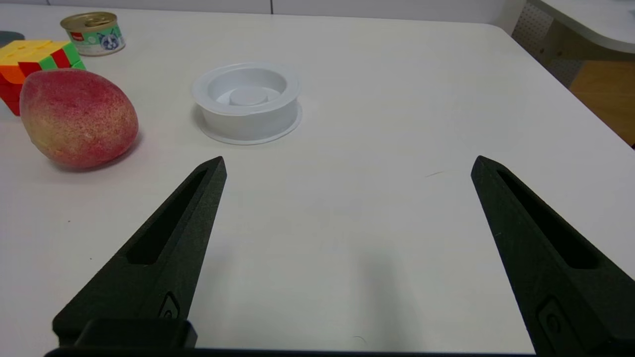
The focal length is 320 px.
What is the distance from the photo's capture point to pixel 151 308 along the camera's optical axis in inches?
2.58

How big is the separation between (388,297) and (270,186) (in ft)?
0.405

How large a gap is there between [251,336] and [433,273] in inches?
4.63

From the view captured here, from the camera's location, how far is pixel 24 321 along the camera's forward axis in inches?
6.96

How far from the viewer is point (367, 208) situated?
0.809ft

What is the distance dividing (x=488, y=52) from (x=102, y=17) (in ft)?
1.806

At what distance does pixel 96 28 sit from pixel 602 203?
57.7 cm

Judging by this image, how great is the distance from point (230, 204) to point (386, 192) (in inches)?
4.81

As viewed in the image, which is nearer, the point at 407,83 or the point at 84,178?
the point at 84,178

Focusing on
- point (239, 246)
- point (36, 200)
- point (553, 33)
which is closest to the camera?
point (239, 246)

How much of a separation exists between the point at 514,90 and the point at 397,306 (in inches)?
13.22

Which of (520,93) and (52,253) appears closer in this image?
(52,253)

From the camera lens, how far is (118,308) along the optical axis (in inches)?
2.42

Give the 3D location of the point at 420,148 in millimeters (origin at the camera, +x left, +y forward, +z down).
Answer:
(-95, 302, -30)

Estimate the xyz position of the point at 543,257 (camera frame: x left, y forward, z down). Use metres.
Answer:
(-0.053, 0.076, 0.018)

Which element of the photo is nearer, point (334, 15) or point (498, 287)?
point (498, 287)

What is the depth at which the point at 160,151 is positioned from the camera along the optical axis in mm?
286

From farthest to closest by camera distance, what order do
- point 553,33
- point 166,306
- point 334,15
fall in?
point 553,33 > point 334,15 > point 166,306

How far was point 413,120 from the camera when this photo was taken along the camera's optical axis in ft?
1.107

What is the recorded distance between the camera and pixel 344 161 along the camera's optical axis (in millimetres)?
285

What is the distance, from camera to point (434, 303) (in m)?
0.192

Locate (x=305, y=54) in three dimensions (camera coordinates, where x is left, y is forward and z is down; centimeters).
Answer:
(2.1, 45.1, -17.7)

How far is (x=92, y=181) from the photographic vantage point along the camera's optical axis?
258mm
